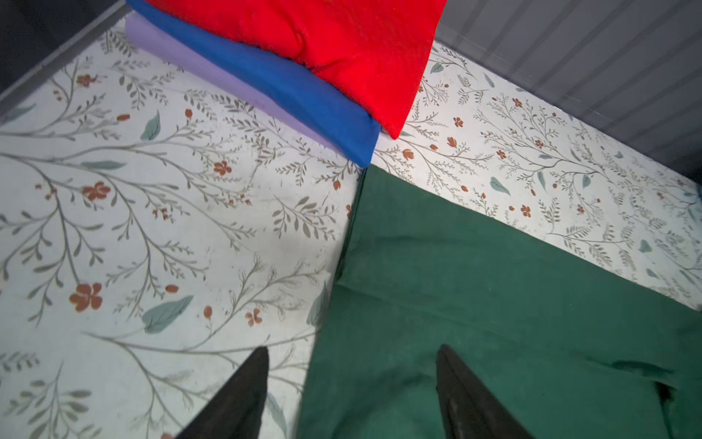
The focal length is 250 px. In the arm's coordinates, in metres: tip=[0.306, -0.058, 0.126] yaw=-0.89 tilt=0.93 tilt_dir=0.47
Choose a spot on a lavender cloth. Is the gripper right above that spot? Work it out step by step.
Lavender cloth: pixel (212, 72)
Where the gripper would land: (309, 352)
Error right in the image ≈ -0.112 m
Error up in the image ≈ 0.231 m
Image right, in the arm's axes = (cos(yaw), sin(yaw)) = (cos(-0.89), sin(-0.89)) = (0.629, -0.777)
Image up, in the arm's axes = (-sin(yaw), cos(yaw)) = (0.777, 0.629)
Move = error right · image right + error up · image up = -0.112 · (0.629, -0.777) + 0.231 · (0.777, 0.629) = (0.109, 0.232) m
Target = tip + move = (0.306, -0.058) + (0.109, 0.232) = (0.415, 0.174) m
Length of the move = √(0.109² + 0.232²) = 0.256 m
Lined up (within 0.02 m)? 0.256 ≥ 0.02, so no
